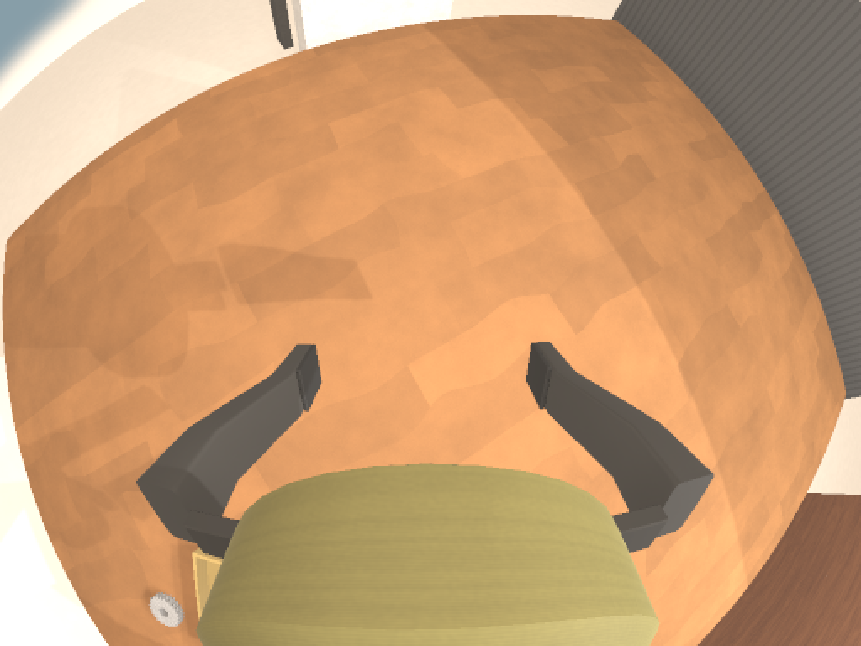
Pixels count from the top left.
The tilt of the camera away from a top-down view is 16 degrees.
